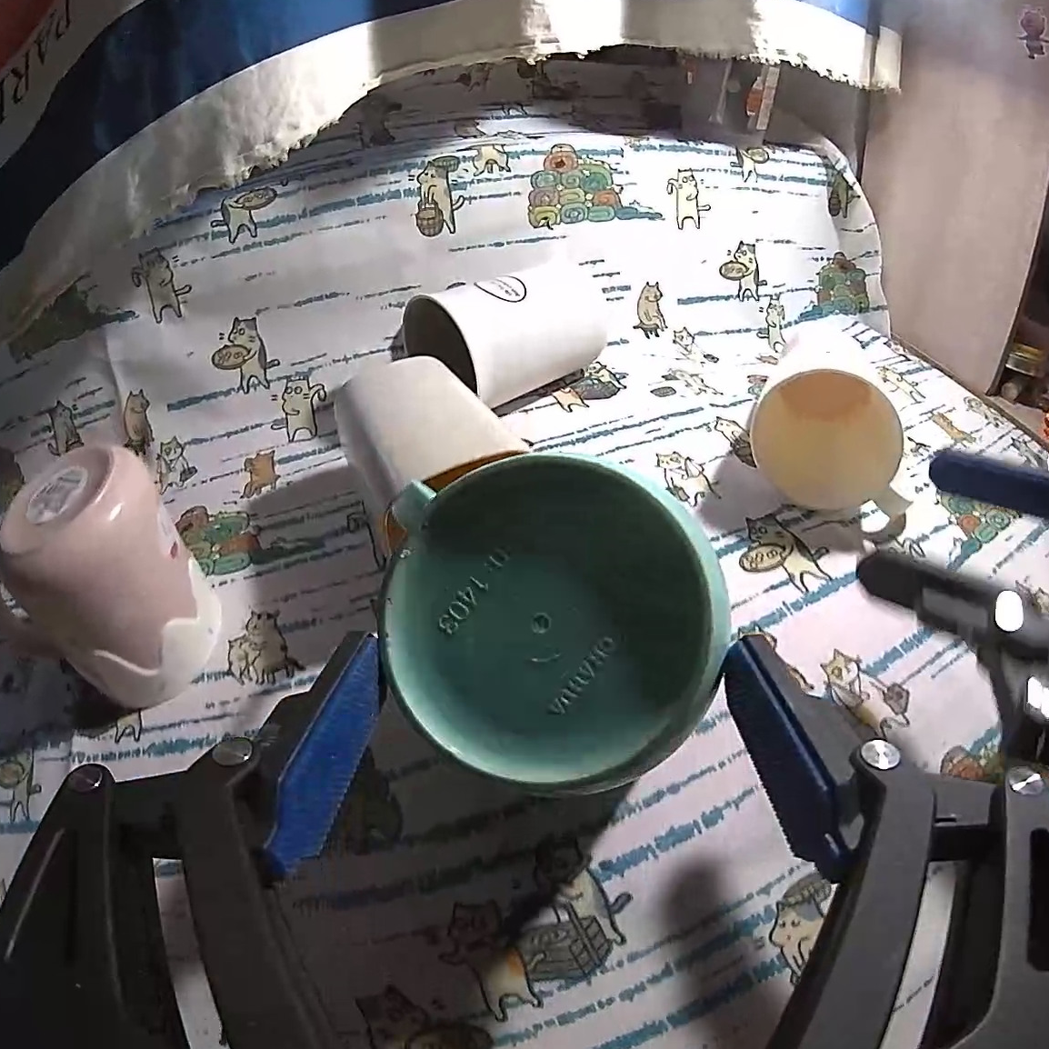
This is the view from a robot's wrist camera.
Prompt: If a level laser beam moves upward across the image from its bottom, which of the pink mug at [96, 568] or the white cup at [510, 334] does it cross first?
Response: the pink mug

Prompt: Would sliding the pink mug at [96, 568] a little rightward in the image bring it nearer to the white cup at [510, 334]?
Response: yes

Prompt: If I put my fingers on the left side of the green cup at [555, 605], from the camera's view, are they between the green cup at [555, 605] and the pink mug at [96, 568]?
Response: yes

